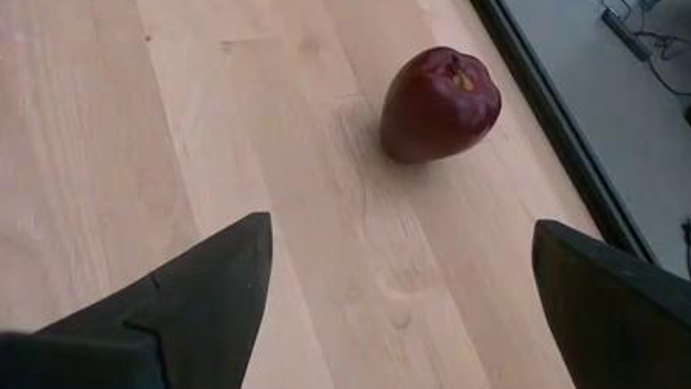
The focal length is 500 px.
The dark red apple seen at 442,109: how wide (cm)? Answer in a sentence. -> That'd be about 8.2 centimeters.
